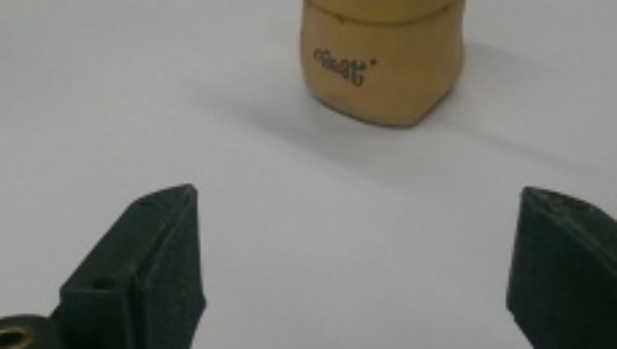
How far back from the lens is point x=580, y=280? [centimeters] 8.2cm.
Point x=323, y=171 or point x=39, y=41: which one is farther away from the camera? Point x=39, y=41.
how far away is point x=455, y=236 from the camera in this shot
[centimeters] 24.5cm.
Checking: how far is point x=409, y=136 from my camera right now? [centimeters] 29.7cm.
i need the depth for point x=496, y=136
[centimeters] 28.9cm.
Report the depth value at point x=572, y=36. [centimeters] 34.8cm.
